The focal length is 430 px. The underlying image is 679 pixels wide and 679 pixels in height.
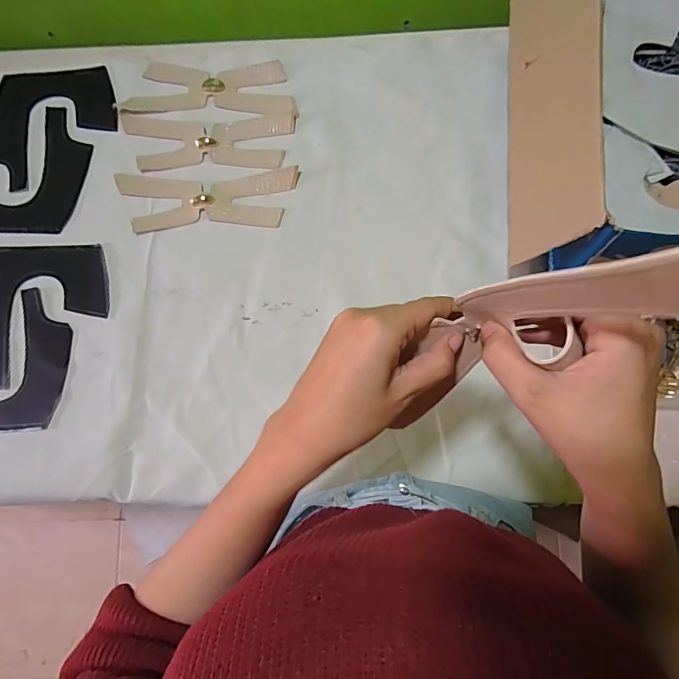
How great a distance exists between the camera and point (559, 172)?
397 millimetres

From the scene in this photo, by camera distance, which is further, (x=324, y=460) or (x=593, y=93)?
(x=593, y=93)

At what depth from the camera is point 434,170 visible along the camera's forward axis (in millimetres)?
543

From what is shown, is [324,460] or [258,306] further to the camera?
[258,306]

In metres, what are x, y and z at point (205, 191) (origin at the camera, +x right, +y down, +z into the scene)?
(-0.172, -0.190, 0.564)

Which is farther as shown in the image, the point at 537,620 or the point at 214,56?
the point at 214,56

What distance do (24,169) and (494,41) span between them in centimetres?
64.4

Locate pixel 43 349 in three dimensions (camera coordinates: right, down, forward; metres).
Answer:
(-0.367, 0.012, 0.547)

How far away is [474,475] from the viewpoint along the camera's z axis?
1.566 ft

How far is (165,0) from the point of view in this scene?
59.6cm

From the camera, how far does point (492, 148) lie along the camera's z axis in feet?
1.769

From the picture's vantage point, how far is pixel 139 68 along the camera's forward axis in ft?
1.972

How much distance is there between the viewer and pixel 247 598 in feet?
0.645

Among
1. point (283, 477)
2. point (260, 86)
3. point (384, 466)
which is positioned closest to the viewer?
point (283, 477)

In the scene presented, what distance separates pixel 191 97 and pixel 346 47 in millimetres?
219

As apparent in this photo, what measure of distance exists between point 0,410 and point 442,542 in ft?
1.825

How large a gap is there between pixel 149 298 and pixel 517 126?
478 mm

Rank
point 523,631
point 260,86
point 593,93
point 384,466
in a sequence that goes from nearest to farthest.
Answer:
point 523,631
point 593,93
point 384,466
point 260,86

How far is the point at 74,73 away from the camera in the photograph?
1.982 ft

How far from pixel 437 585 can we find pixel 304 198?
0.470m

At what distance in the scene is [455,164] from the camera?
0.542 meters

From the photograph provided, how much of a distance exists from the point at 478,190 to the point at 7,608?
62.91 inches

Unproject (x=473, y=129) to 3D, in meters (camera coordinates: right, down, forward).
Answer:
(0.173, -0.268, 0.549)
